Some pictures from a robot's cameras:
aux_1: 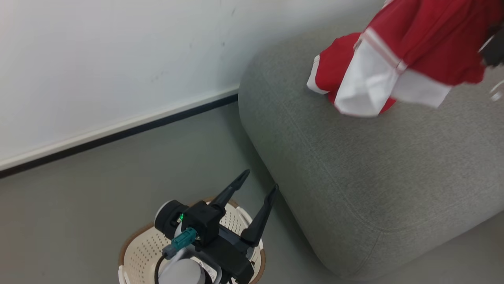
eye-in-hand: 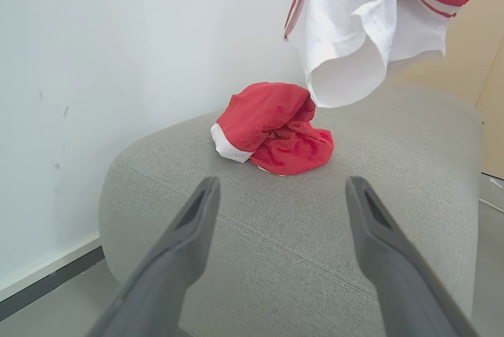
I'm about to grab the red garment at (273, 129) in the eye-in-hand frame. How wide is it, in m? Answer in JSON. {"estimate_m": 0.122}
